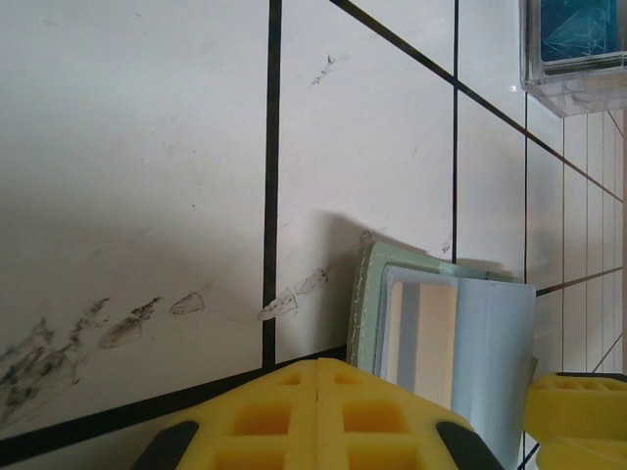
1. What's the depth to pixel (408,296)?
117mm
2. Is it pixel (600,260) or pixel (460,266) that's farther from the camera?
pixel (600,260)
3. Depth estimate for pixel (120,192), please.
67mm
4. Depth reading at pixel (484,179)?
186mm
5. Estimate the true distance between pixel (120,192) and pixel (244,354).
43mm
